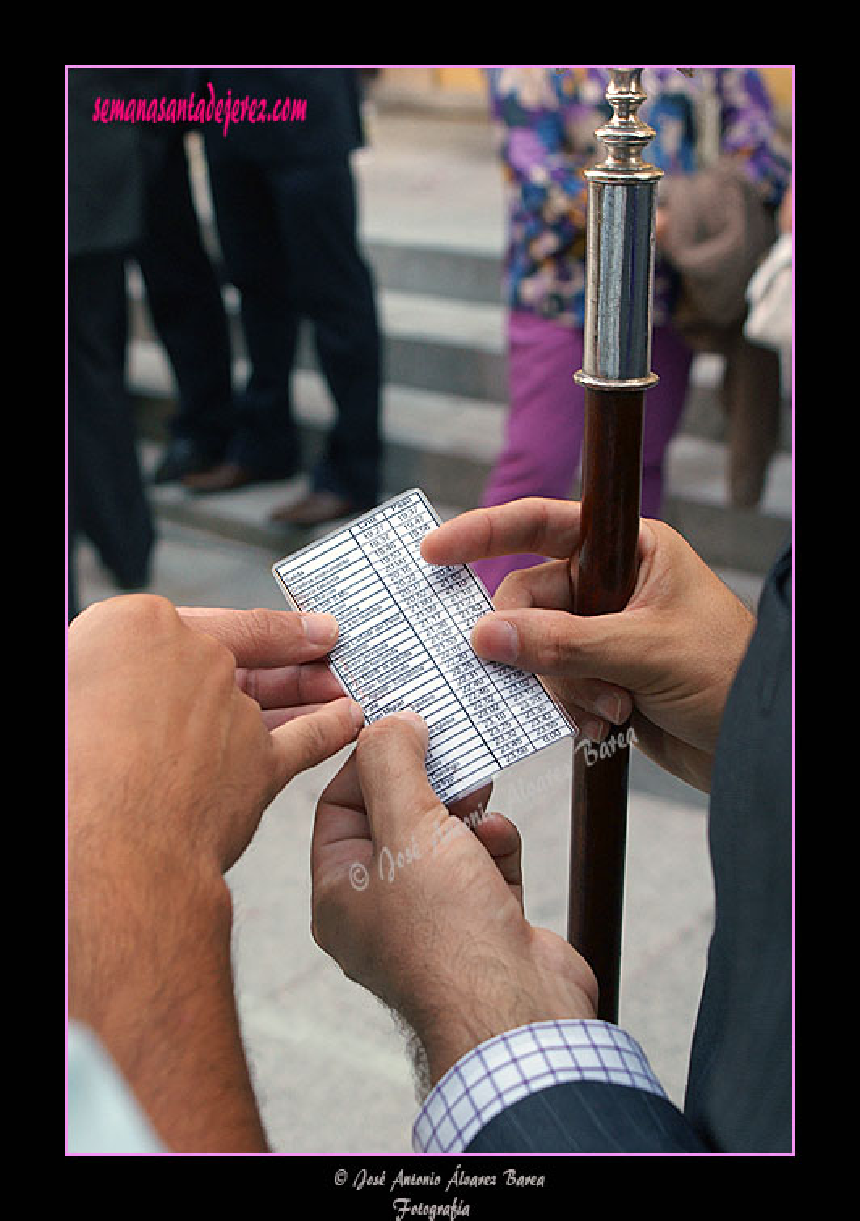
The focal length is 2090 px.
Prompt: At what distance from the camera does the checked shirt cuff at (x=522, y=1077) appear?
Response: 0.655 m

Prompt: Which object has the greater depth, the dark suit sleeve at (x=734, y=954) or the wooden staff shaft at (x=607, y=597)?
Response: The wooden staff shaft

